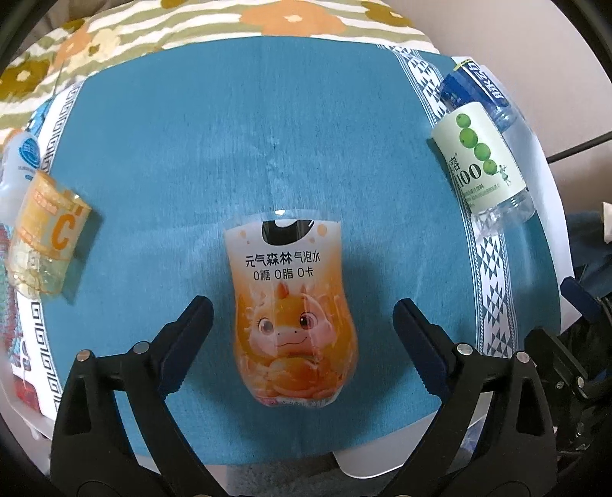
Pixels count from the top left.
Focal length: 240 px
dist the spot at pixel <246, 398> to the spot at pixel <402, 113> (m): 0.27
distance the spot at pixel <284, 267> to the spot at pixel <165, 206> (m): 0.11
the spot at pixel <230, 374> range from camera (m): 0.13
more distant of the spot at pixel <402, 113> / the spot at pixel <246, 398>: spot at pixel <402, 113>
depth difference (the spot at pixel <181, 67> farther than the spot at pixel <284, 267>) (m): 0.08
